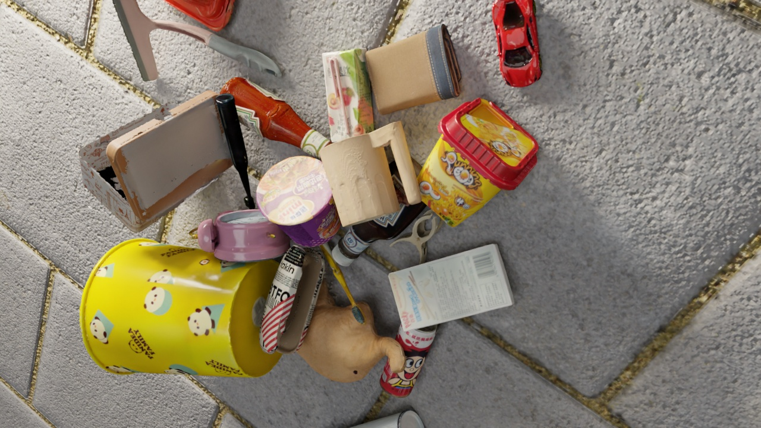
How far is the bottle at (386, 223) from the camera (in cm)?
78.2
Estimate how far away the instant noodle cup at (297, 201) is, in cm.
78.1
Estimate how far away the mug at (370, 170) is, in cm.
69.8
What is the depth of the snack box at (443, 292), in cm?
74.6
